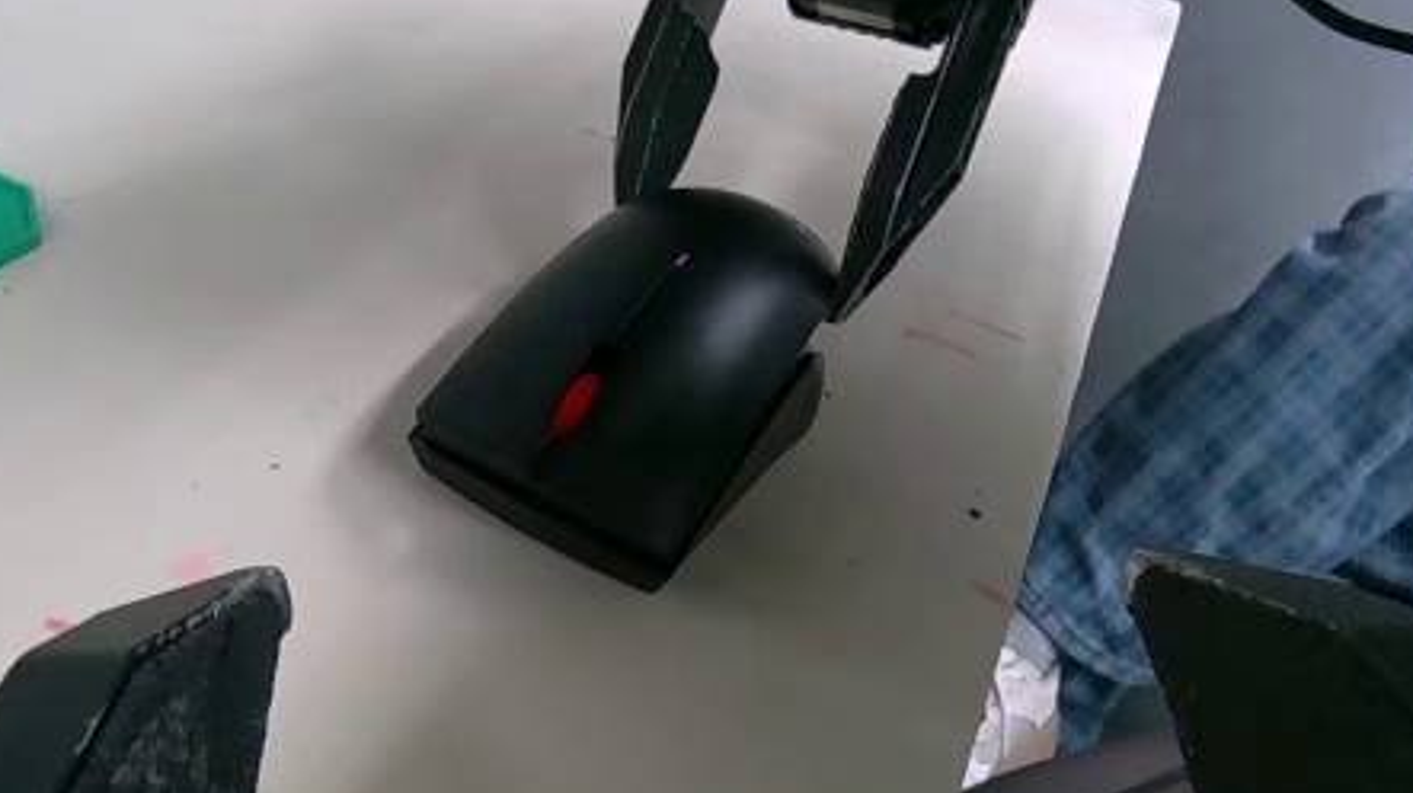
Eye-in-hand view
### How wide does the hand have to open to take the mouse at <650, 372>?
About 6 cm.

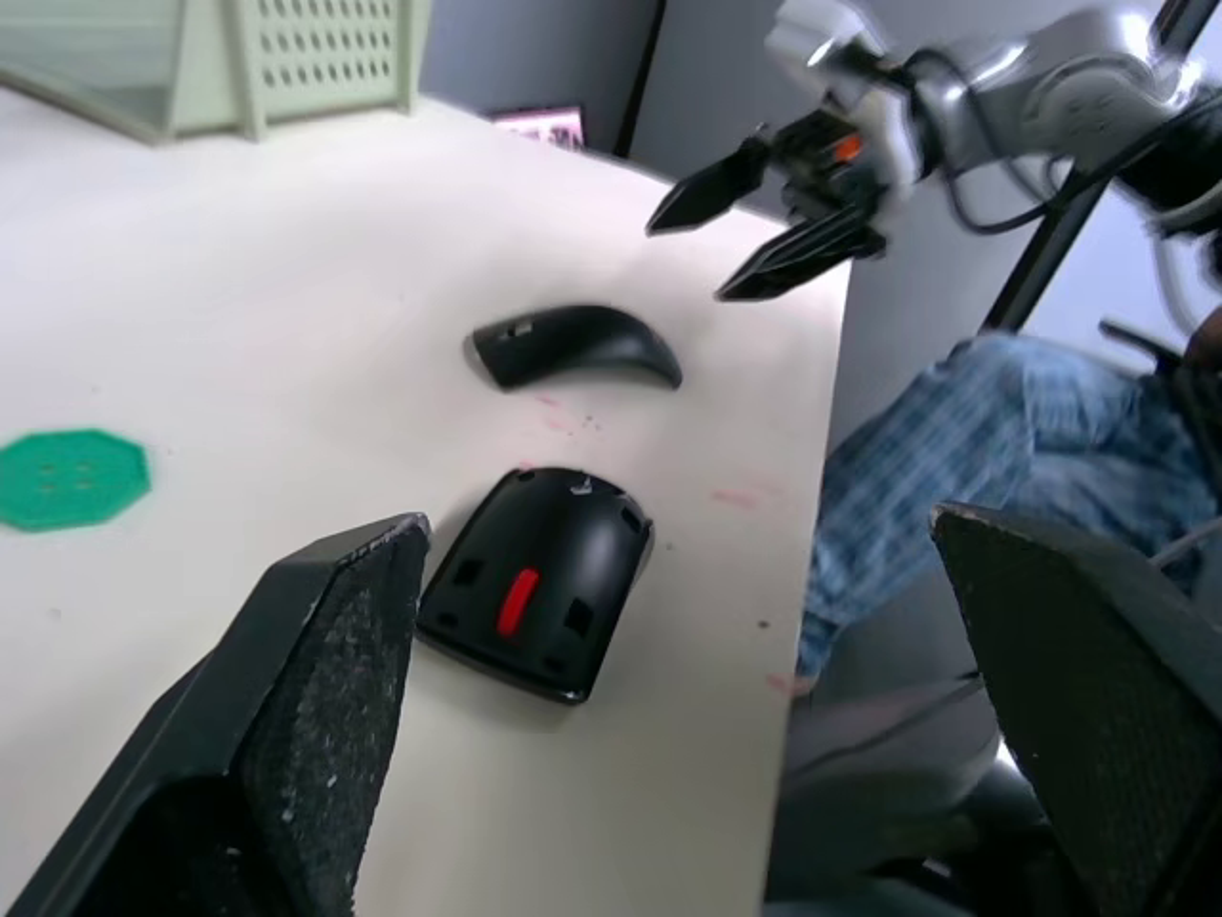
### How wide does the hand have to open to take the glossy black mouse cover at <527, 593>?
About 5 cm.

